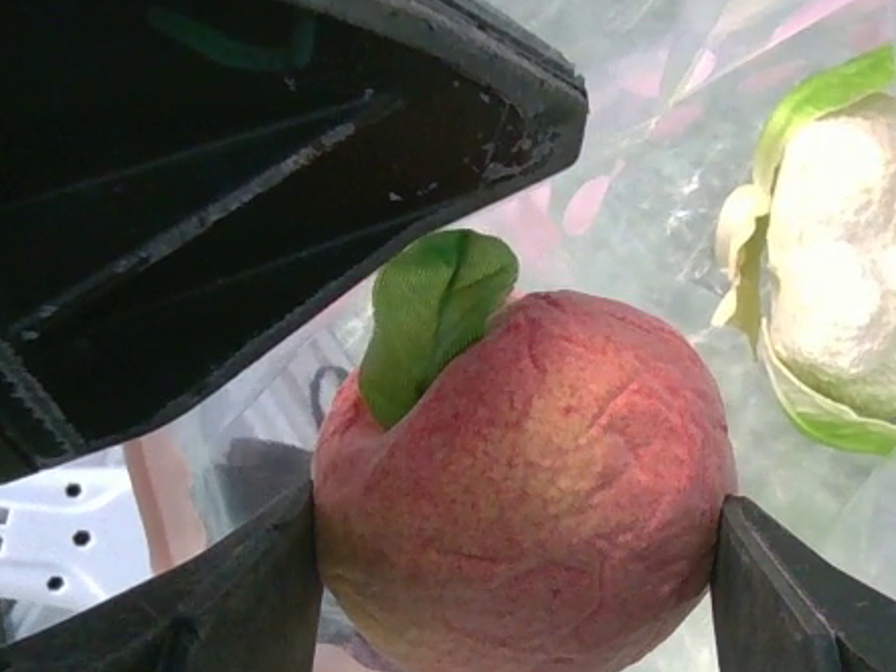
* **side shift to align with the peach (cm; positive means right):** -0.1
